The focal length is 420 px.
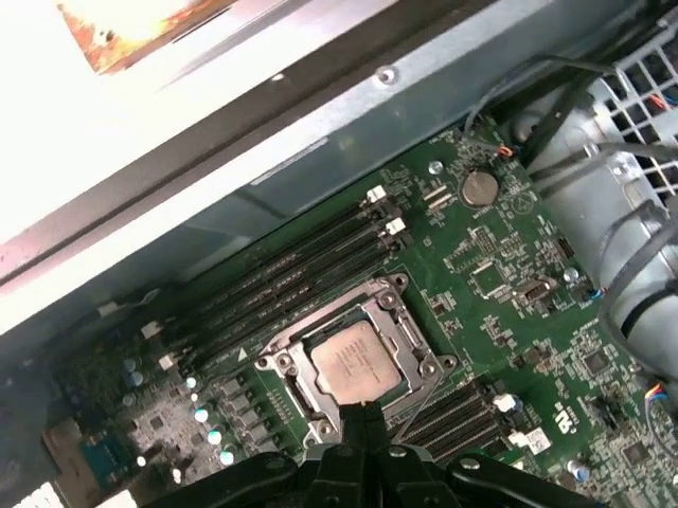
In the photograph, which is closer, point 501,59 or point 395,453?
point 395,453

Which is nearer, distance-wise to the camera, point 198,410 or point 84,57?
point 198,410

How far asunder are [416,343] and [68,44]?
11.47 inches

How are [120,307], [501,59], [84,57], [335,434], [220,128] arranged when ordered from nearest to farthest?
[220,128] → [501,59] → [120,307] → [335,434] → [84,57]

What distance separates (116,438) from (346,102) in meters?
0.250

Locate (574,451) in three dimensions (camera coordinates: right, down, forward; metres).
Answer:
(0.140, 0.114, 0.244)

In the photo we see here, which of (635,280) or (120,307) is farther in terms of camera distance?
(635,280)

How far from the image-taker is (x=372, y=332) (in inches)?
9.40

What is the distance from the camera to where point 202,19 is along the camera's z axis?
0.271 m

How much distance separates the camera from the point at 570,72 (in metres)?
0.254

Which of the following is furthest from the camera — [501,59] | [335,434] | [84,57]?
[84,57]

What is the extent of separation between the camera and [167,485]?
25.0cm

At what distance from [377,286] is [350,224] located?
0.039 metres

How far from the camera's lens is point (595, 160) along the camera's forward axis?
0.257 metres

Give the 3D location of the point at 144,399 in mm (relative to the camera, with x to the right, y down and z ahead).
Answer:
(-115, 85, 251)

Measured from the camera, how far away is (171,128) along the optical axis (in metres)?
0.275

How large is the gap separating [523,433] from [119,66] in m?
0.339

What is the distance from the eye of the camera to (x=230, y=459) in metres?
0.241

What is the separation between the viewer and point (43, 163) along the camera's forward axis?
27.4cm

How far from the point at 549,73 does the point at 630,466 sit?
0.787 feet

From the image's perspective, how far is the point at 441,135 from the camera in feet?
0.808

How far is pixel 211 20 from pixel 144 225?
0.230 meters

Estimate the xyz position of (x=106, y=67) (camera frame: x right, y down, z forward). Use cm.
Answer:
(-14.7, -12.2, 26.6)
